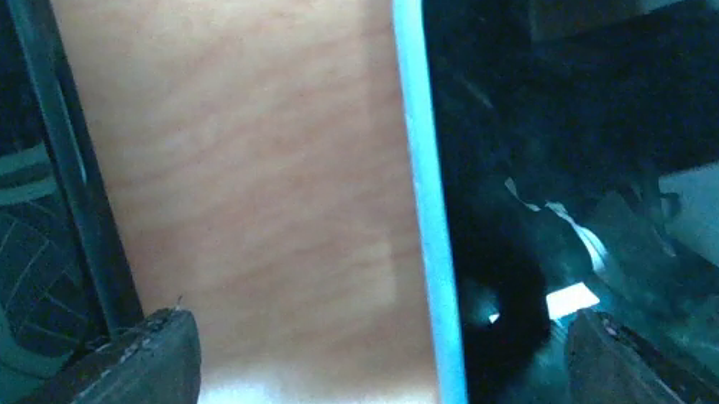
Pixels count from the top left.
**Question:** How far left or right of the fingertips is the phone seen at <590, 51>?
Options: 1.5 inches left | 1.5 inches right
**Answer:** 1.5 inches right

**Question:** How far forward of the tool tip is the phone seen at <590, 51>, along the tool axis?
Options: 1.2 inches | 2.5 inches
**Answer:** 1.2 inches

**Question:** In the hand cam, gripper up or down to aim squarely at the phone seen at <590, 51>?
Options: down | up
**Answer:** up

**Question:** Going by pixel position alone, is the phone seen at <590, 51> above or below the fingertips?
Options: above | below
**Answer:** above

